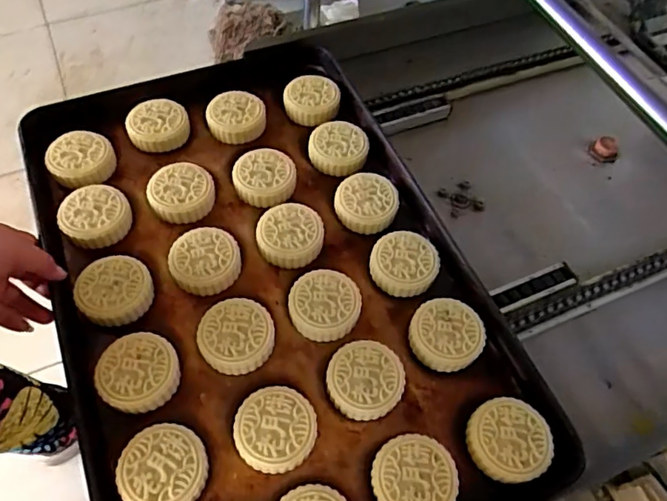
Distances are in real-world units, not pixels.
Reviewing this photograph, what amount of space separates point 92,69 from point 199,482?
5.452 ft

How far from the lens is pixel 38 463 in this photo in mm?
1057

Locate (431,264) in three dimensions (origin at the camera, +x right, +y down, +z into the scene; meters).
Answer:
(0.103, 0.015, 0.543)

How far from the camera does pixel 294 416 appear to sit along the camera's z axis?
1.477 feet

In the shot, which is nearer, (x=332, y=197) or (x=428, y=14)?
(x=332, y=197)

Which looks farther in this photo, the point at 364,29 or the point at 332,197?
the point at 364,29

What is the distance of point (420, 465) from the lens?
438 millimetres

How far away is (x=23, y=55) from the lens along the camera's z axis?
1625 millimetres

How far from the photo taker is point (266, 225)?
0.552 m

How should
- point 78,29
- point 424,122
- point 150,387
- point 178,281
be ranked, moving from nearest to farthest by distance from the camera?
1. point 150,387
2. point 178,281
3. point 424,122
4. point 78,29

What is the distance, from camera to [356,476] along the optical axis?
17.84 inches

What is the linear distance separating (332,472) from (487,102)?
55.5cm

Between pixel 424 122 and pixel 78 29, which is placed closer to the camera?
pixel 424 122

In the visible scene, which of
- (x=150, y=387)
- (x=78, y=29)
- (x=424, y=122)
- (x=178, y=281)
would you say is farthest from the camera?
(x=78, y=29)

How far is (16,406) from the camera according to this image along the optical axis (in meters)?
0.818

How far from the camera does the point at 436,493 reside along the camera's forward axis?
427mm

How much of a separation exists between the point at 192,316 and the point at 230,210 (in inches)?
5.27

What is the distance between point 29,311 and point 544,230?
2.019 feet

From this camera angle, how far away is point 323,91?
65.9cm

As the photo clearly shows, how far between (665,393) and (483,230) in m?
0.266

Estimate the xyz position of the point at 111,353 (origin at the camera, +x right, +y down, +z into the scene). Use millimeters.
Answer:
(-202, 94, 469)

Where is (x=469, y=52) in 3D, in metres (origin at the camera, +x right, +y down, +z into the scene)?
(0.220, -0.319, 0.833)

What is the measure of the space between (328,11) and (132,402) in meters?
0.642
